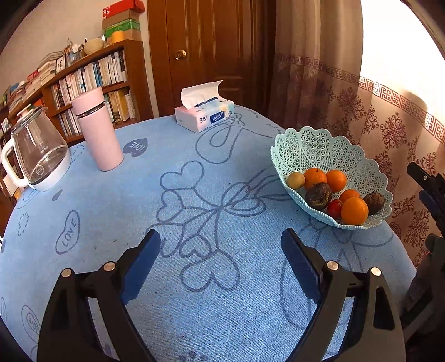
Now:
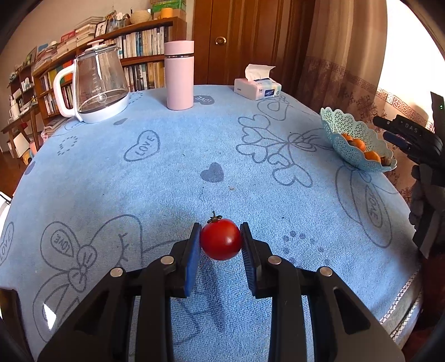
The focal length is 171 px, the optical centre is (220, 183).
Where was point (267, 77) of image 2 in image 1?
[216, 96]
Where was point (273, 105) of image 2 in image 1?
[219, 135]
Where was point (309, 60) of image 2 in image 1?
[278, 57]
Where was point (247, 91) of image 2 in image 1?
[188, 122]
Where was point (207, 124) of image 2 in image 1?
[124, 194]
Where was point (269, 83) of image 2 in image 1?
[216, 105]
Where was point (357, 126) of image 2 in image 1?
[335, 145]
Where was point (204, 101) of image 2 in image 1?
[136, 149]
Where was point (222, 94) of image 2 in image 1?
[161, 132]
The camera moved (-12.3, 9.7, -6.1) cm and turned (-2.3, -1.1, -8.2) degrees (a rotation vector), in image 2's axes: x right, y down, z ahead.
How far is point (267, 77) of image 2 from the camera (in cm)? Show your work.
In image 1: (216, 96)
Lens distortion: too large to triangulate
Depth ≈ 45.9 cm
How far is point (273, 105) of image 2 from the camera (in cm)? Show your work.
In image 1: (219, 135)
Lens distortion: too large to triangulate
Depth ≈ 41.5 cm
